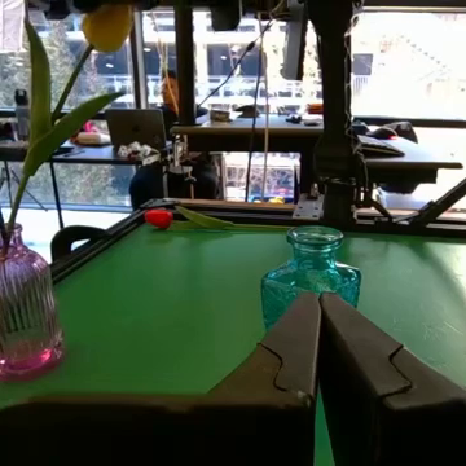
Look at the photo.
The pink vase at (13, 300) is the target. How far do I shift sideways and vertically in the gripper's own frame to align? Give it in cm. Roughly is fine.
The gripper should go 23 centimetres to the left and 11 centimetres down.
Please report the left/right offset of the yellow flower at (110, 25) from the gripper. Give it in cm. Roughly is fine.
My estimate is 16 centimetres to the left.
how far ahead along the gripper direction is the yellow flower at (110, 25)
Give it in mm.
301 millimetres forward.
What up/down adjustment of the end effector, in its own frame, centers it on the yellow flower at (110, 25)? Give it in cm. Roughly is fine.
You'd move 10 centimetres up.
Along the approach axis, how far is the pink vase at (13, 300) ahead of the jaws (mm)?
That'd be 208 millimetres.
